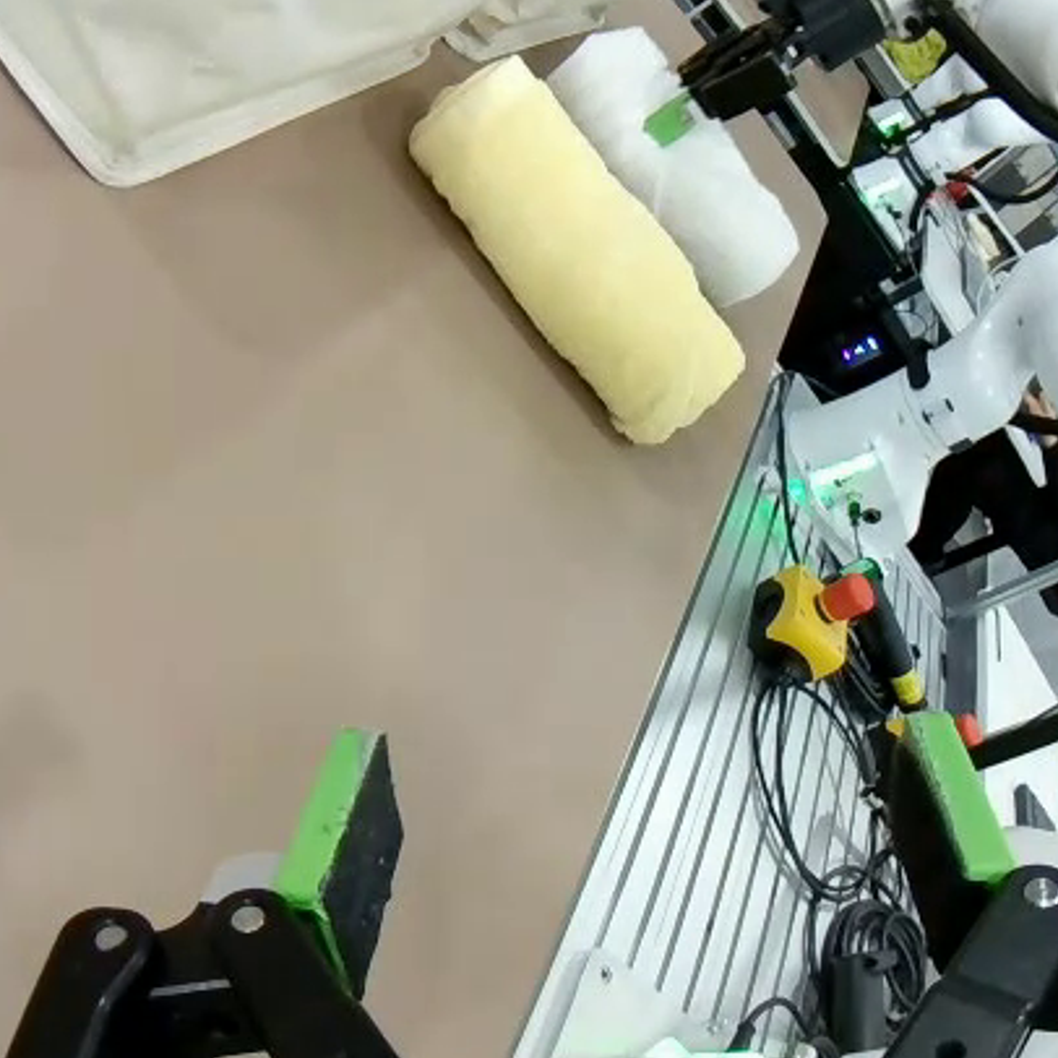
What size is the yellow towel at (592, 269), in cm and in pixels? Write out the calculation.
Actual size ~ 20.8 cm
Edge pixels: (450, 90), (703, 408)
Size in pixels = sqrt((703 - 450)**2 + (408 - 90)**2) = 406 px
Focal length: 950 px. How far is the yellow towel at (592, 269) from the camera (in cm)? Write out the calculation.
Distance from the camera = focal length * actual size / size in pixels = 950 * 20.8 / 406 = 48.7 cm
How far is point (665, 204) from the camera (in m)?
0.604
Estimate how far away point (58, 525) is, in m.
0.249
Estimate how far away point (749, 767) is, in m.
0.736
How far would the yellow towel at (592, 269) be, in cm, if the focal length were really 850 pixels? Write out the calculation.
Distance from the camera = focal length * actual size / size in pixels = 850 * 20.8 / 406 = 43.5 cm
